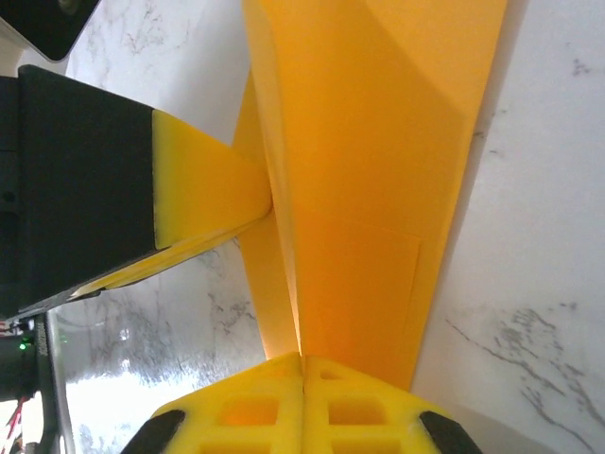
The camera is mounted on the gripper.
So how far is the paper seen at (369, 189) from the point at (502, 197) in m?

0.032

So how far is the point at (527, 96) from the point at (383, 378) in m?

0.068

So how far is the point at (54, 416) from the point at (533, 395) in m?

0.374

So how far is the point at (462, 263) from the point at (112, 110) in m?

0.088

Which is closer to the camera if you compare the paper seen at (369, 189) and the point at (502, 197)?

point at (502, 197)

